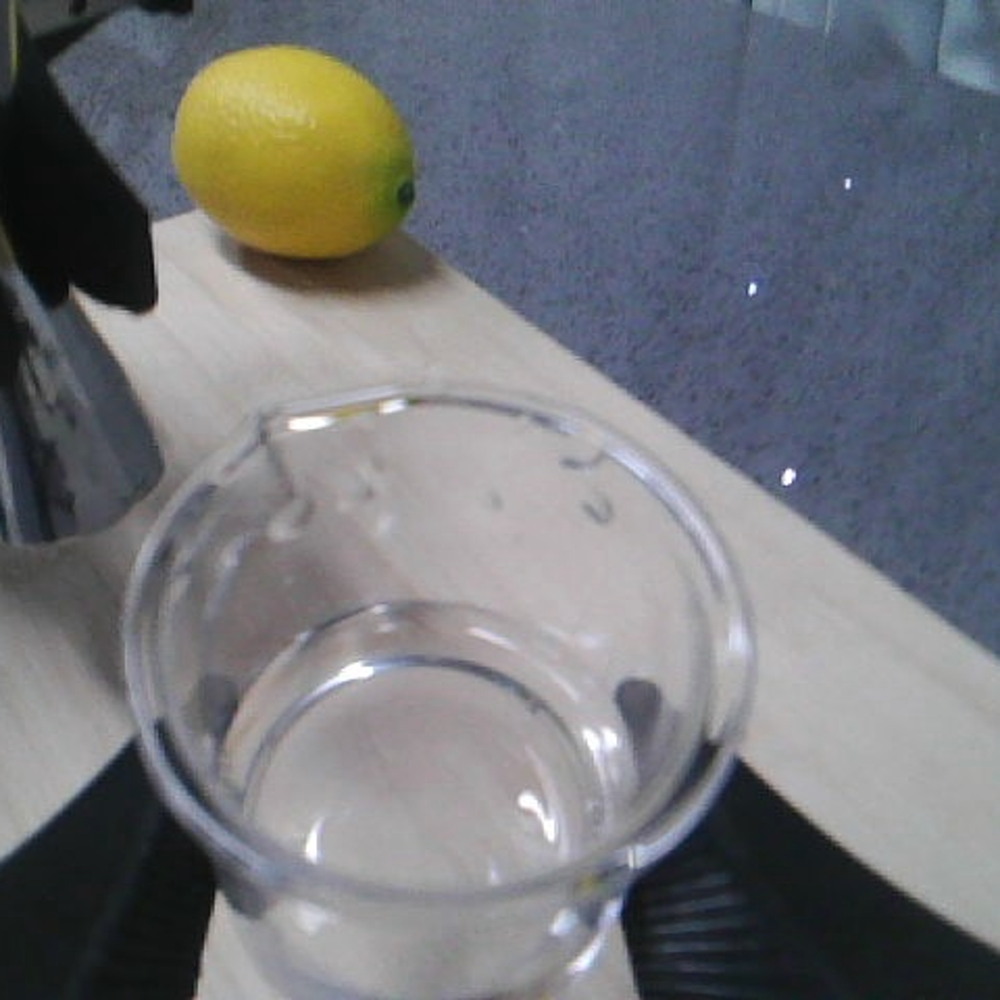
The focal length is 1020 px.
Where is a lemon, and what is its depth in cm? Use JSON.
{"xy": [292, 151], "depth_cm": 31.3}
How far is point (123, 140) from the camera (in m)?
0.469
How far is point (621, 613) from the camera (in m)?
0.143
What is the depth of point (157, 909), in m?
0.083
